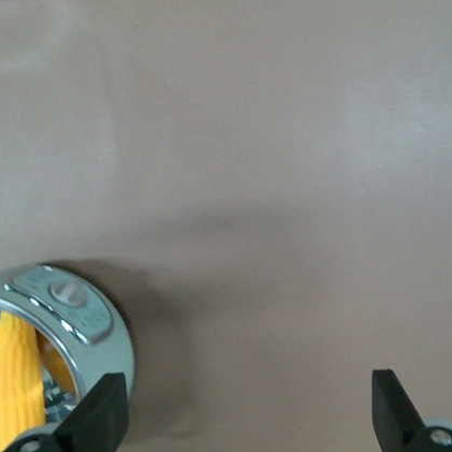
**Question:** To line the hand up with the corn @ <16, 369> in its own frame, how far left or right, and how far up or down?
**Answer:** The gripper should go 11.1 in to the left and 5.4 in down.

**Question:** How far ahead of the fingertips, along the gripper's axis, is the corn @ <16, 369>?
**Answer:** Close to 11.3 in.

